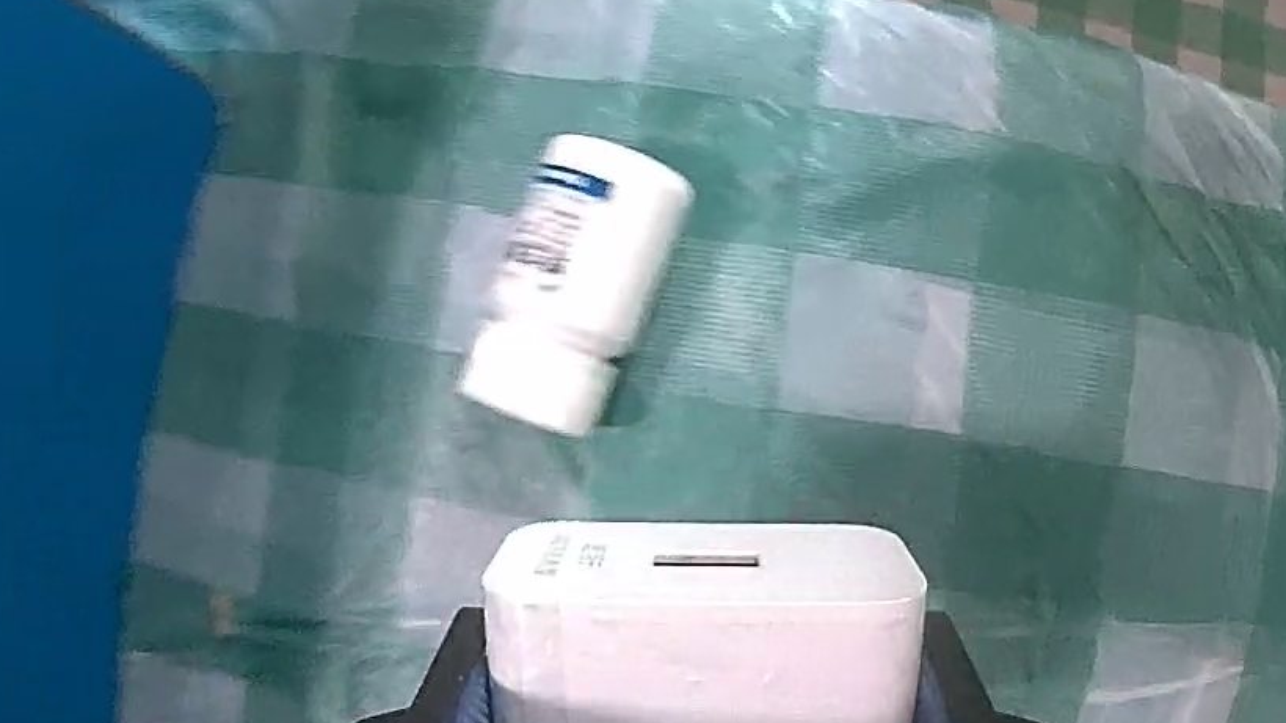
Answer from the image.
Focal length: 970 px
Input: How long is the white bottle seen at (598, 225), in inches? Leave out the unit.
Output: 1.9
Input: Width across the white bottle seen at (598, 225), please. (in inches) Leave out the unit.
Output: 1.0
